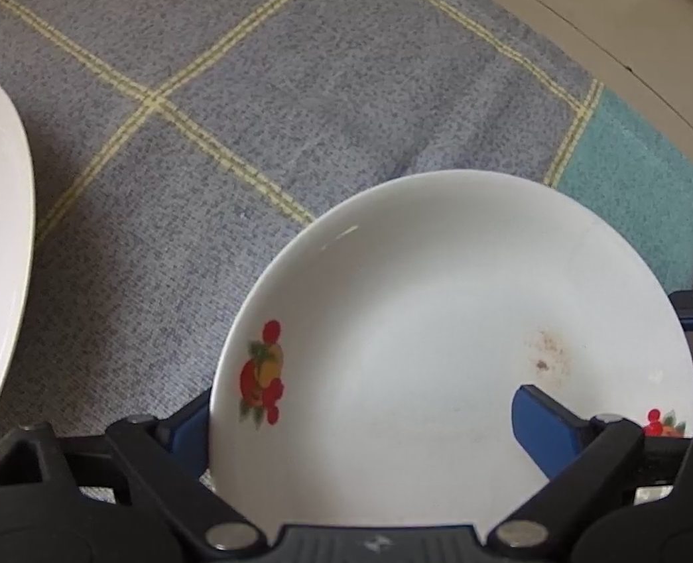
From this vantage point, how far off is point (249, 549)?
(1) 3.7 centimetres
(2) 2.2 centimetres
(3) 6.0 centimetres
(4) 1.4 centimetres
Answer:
3
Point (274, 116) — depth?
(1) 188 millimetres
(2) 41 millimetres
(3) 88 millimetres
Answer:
1
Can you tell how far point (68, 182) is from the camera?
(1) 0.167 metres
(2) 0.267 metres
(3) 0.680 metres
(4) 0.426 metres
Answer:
1
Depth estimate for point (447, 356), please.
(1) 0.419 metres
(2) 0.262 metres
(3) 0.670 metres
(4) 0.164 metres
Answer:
4
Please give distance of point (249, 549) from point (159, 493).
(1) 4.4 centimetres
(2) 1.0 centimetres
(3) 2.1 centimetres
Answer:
3
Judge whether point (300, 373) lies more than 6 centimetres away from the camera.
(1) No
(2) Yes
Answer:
2
